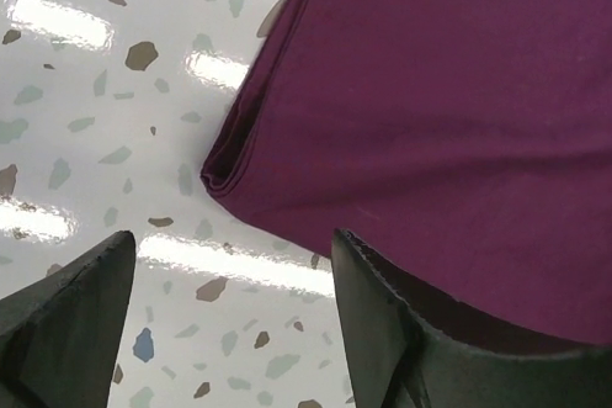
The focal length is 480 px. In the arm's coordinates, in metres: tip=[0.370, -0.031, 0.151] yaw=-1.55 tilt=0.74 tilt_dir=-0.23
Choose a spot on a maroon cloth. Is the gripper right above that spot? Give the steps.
Maroon cloth: pixel (440, 104)
Going straight down, the gripper lands at: (192, 170)
Offset right in the picture ≈ 0.161 m
Offset up in the picture ≈ 0.038 m
Picture right, in the arm's axes = (cos(yaw), sin(yaw)) = (cos(-1.55), sin(-1.55)) = (0.021, -1.000)
Picture up, in the arm's axes = (-sin(yaw), cos(yaw)) = (1.000, 0.021)
Move = offset right · picture right + offset up · picture up = 0.161 · (0.021, -1.000) + 0.038 · (1.000, 0.021) = (0.041, -0.160) m
Goal = tip + move = (0.370, -0.031) + (0.041, -0.160) = (0.411, -0.191) m
Length of the move = √(0.041² + (-0.160)²) = 0.165 m
Lined up (within 0.02 m)? 0.165 ≥ 0.02, so no
